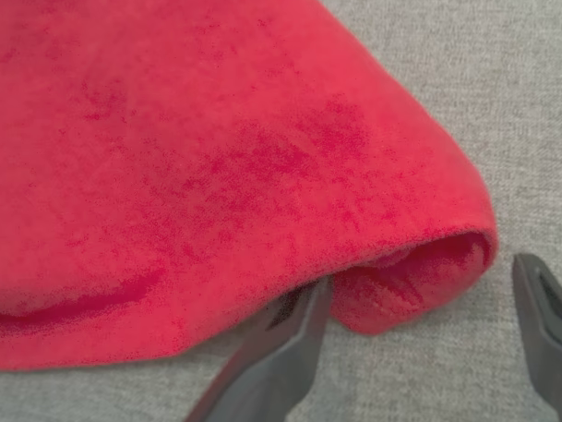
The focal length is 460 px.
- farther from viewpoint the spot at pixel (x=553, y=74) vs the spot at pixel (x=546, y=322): The spot at pixel (x=553, y=74)
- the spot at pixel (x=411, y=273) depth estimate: 10 cm
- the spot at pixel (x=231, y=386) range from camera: 7 cm
